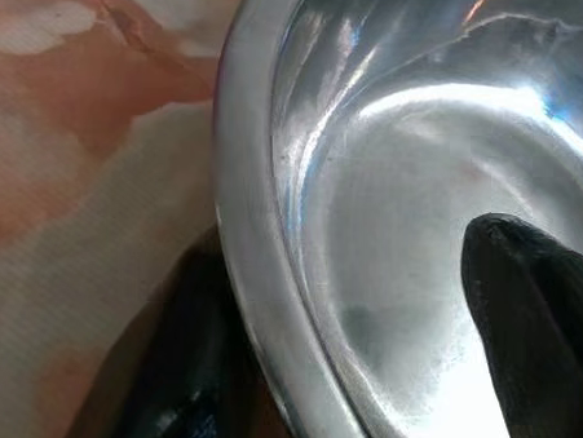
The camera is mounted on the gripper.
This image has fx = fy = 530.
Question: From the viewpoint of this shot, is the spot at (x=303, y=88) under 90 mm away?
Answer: nope

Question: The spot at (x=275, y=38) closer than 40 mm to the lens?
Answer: nope

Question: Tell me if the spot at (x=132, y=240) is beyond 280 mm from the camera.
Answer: nope

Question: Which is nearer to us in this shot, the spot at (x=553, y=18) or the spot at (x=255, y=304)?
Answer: the spot at (x=255, y=304)

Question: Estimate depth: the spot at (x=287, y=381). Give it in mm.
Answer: roughly 64 mm

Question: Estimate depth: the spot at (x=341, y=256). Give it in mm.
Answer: roughly 124 mm

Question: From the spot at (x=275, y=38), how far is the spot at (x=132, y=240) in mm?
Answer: roughly 54 mm

